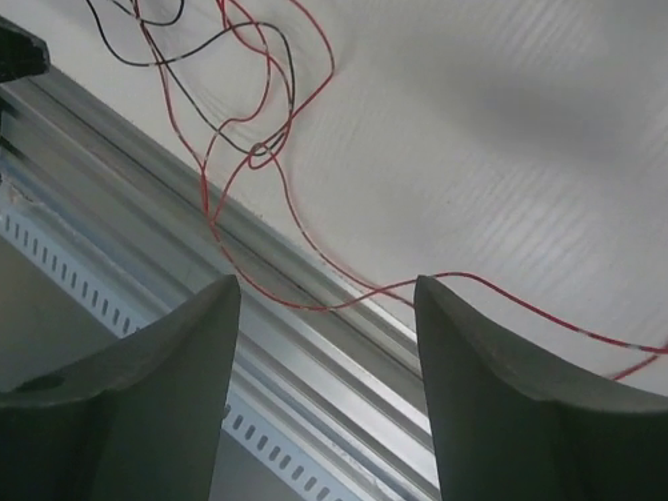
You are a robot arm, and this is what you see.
Operator: Next: the spot at pixel (608, 15) or the spot at pixel (136, 269), which is closer to the camera?
Robot: the spot at pixel (608, 15)
Operator: Which one's nearer, the spot at pixel (279, 288) or the spot at pixel (499, 200)?
Robot: the spot at pixel (499, 200)
Operator: Given the spot at pixel (483, 171) and the spot at pixel (156, 4), return the one farther from the camera.
Robot: the spot at pixel (156, 4)
